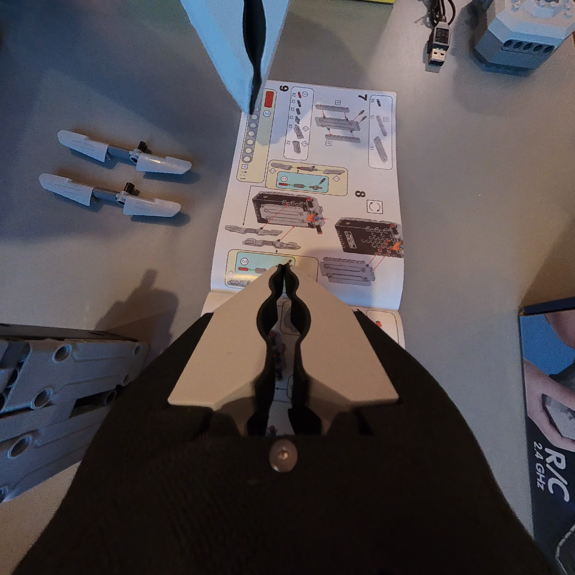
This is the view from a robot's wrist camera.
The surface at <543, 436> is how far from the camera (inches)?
approximately 5.4 inches
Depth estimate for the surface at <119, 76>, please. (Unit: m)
approximately 0.199 metres
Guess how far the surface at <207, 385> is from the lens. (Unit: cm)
approximately 6.8 centimetres
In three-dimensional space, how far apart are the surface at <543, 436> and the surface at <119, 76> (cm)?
approximately 38.8 centimetres
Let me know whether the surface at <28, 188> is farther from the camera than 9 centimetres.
yes
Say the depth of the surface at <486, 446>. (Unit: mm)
approximately 144 millimetres
